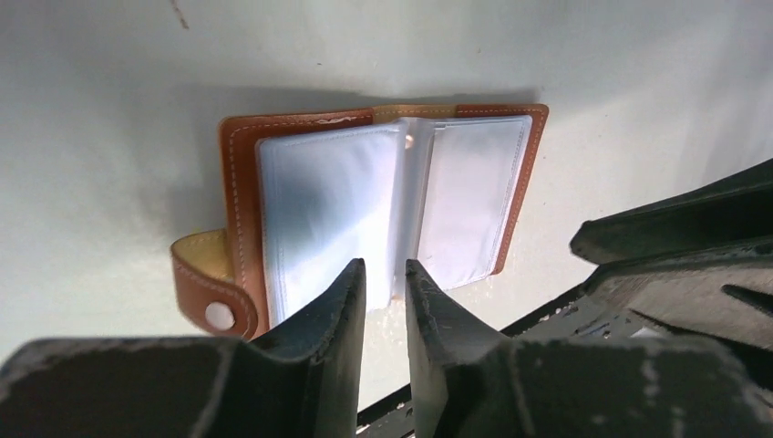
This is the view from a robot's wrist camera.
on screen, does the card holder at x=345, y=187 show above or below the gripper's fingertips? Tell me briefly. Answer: The card holder at x=345, y=187 appears above the gripper's fingertips in the 2D image.
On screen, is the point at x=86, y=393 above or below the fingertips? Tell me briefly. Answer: The point at x=86, y=393 appears below the fingertips in the picture.
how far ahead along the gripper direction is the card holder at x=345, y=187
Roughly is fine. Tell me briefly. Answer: It's 3 cm.
